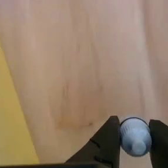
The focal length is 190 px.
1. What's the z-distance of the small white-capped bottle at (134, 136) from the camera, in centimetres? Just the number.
8.6
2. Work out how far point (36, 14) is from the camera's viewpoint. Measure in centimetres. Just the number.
16.5
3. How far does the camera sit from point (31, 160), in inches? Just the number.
6.3
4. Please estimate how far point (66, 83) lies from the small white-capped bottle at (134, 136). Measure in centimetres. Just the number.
8.8
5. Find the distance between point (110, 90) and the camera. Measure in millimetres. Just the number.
158
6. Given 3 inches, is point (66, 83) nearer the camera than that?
No
